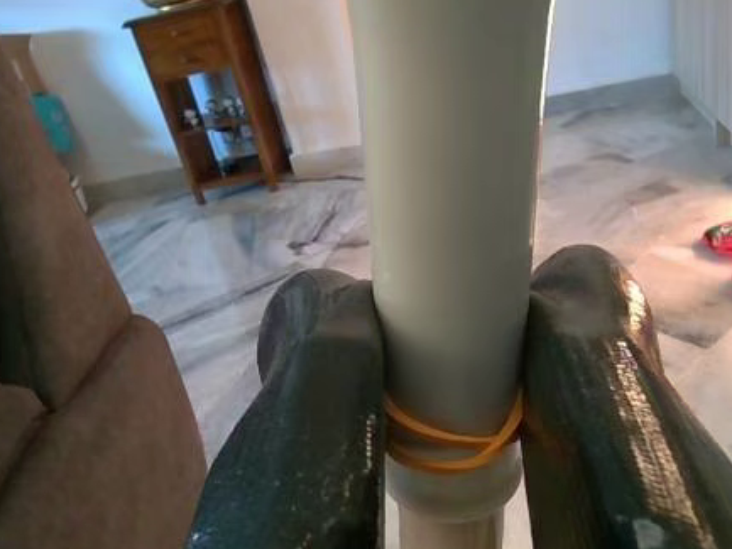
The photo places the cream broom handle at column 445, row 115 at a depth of 3 inches.
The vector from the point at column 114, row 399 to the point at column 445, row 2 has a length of 34 inches.
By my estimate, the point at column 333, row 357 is 3 inches from the camera.
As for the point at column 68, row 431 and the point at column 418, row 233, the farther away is the point at column 68, row 431.
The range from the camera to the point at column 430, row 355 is 3 inches.
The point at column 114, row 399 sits 33 inches from the camera.
